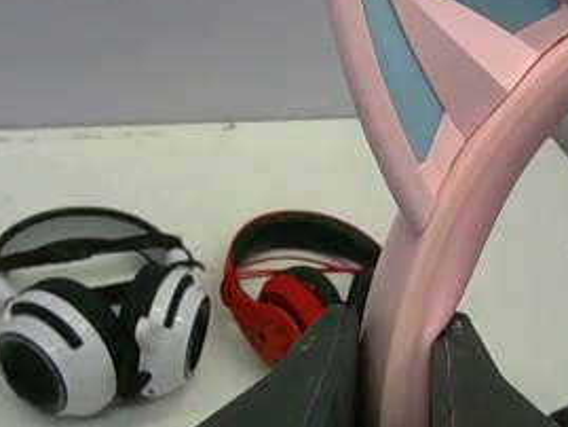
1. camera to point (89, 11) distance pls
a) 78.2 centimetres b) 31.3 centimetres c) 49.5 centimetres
a
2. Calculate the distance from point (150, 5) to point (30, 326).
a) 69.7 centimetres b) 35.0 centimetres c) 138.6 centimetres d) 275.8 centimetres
b
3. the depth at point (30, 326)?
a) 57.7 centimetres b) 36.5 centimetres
a
